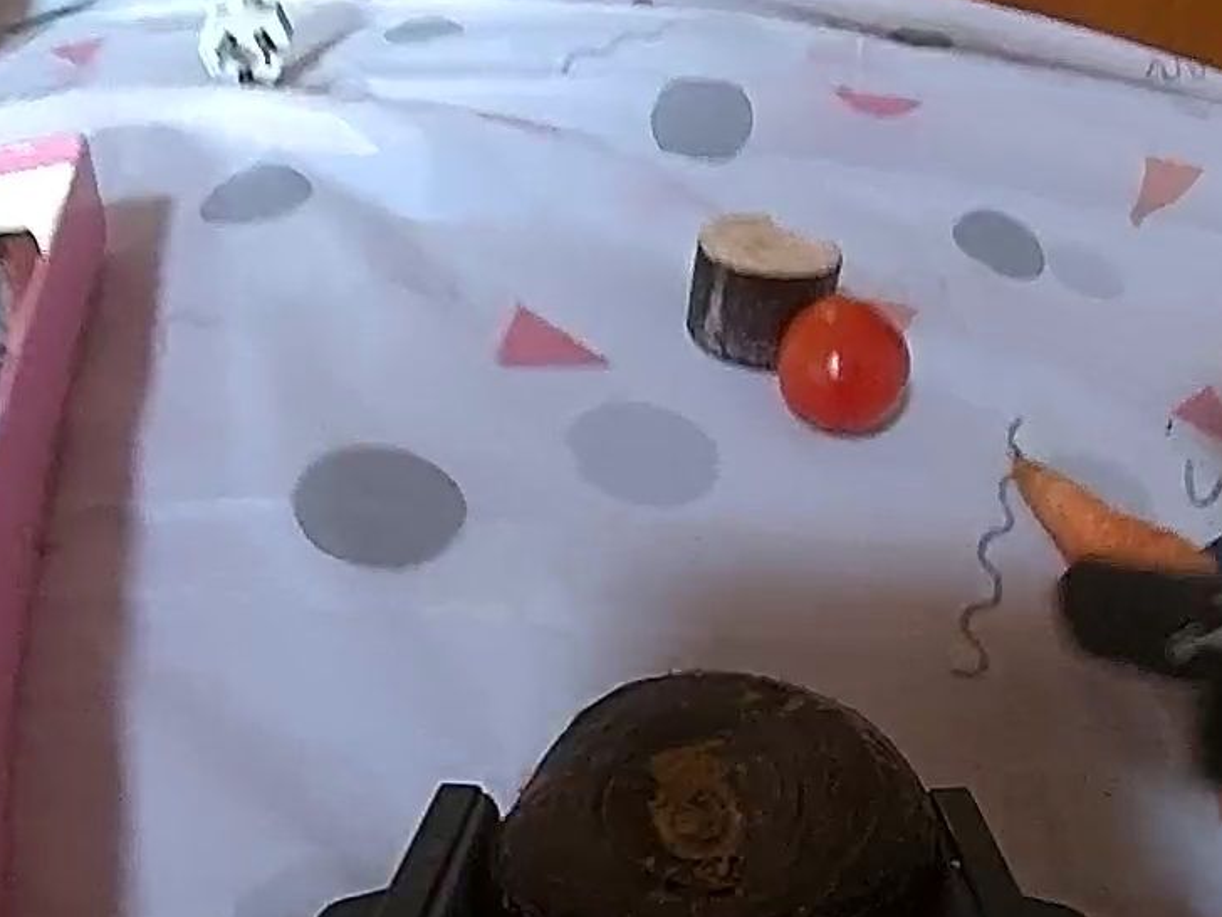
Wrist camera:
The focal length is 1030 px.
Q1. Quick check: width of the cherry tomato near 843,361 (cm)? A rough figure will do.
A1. I'd estimate 3 centimetres.

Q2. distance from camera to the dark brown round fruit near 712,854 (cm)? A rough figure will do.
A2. 10 centimetres.

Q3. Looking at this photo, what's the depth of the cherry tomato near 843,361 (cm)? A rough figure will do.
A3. The cherry tomato near 843,361 sits about 21 centimetres away.

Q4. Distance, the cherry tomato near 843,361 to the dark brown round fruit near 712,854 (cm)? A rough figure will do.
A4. Close to 13 centimetres.

